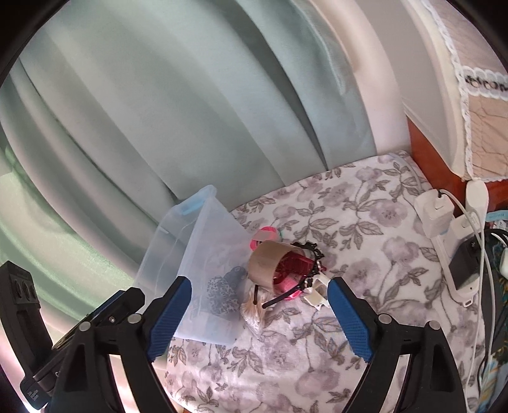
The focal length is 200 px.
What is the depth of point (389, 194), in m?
0.307
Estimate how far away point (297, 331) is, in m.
0.270
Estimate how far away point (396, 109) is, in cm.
27.7
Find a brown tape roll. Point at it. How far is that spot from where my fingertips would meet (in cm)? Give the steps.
Where the fingertips would meet: at (259, 277), depth ≈ 12.9 cm
Brown tape roll: at (265, 258), depth ≈ 28.9 cm
Forward = object depth - fingertip depth = 28.9 - 12.9 = 16.0 cm
Right of the fingertips ≈ 1.1 cm
Down from the fingertips ≈ 1.6 cm
Straight-line distance = sqrt(forward^2 + right^2 + down^2) = sqrt(16.0^2 + 1.1^2 + 1.6^2) = 16.1 cm
